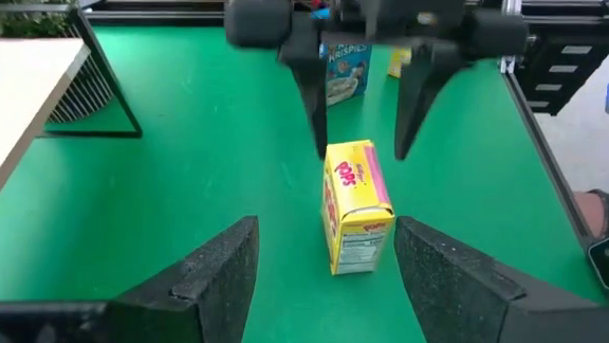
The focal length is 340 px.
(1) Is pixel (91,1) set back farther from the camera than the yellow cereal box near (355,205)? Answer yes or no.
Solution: yes
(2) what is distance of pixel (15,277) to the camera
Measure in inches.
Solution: around 13.5 in
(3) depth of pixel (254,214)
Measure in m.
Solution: around 0.386 m
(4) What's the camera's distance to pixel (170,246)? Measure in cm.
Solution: around 36.3 cm
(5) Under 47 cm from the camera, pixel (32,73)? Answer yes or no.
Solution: yes
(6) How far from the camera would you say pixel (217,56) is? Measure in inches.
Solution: around 21.6 in
